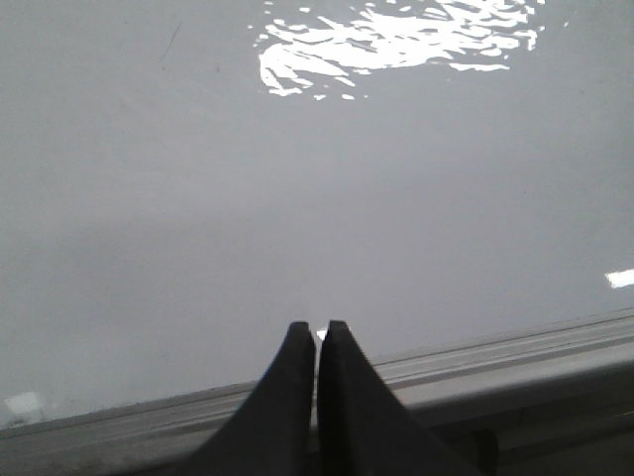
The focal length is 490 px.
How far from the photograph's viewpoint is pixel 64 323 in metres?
0.17

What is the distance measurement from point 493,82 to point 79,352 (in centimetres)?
17.7

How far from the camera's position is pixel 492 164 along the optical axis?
18.4 cm

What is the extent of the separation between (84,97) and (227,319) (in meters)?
0.10

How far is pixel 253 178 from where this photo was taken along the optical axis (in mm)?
177

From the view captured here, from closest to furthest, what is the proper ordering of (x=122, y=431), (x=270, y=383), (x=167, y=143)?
(x=270, y=383) < (x=122, y=431) < (x=167, y=143)

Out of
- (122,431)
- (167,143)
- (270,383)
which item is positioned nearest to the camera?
(270,383)

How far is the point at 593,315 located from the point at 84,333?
0.18m

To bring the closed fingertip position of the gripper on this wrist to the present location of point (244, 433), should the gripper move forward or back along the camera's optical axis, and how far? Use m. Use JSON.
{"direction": "back", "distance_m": 0.047}

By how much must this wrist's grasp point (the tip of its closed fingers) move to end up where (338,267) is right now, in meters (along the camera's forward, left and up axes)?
(0.057, -0.008, 0.016)

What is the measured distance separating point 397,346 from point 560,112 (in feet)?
0.36

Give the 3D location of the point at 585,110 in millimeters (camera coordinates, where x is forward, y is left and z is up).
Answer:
(189, -103, 41)

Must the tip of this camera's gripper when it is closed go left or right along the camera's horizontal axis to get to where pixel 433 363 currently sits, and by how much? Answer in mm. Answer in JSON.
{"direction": "right", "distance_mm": 40}

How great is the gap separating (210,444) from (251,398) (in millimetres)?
14

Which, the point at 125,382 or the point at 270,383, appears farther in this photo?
the point at 125,382

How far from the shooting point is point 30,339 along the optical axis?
0.535 ft

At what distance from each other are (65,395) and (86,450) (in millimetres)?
19

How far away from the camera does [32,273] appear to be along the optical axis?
167 mm

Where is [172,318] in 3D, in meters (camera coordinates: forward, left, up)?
(0.167, 0.049, -0.034)

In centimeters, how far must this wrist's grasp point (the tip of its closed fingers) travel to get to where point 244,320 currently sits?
5.8

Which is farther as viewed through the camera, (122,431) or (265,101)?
(265,101)

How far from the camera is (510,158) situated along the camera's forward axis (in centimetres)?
18.5

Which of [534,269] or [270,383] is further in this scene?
[534,269]

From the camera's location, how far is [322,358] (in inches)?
3.82

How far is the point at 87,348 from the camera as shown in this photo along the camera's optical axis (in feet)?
0.54

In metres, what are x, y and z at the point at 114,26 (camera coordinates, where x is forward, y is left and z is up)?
(0.182, 0.075, 0.071)

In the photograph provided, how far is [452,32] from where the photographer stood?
19.2 cm
